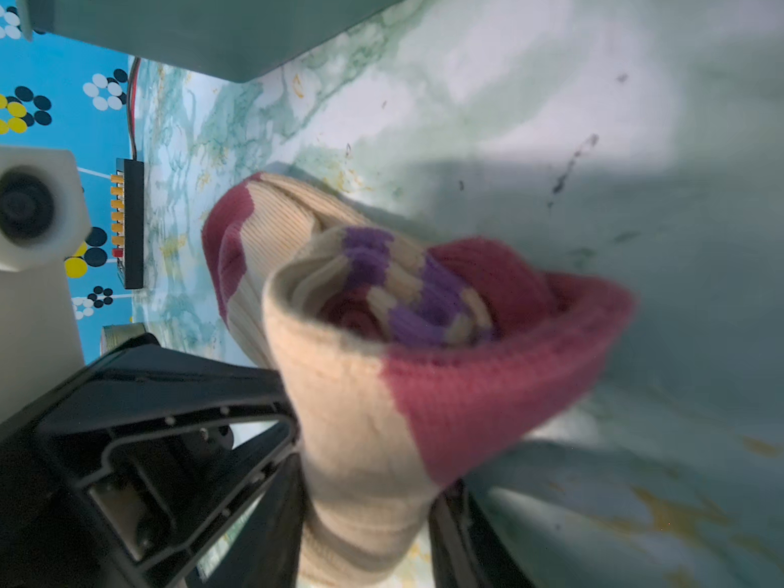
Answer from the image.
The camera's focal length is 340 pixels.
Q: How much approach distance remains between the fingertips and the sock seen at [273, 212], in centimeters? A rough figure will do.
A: 7 centimeters.
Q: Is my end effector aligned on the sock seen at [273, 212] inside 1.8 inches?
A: Nope.
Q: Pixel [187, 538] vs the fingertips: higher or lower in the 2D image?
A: Lower.
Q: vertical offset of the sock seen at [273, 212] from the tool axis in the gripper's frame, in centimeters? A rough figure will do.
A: Up 5 centimeters.
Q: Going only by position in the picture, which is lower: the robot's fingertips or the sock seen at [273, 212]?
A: The robot's fingertips.
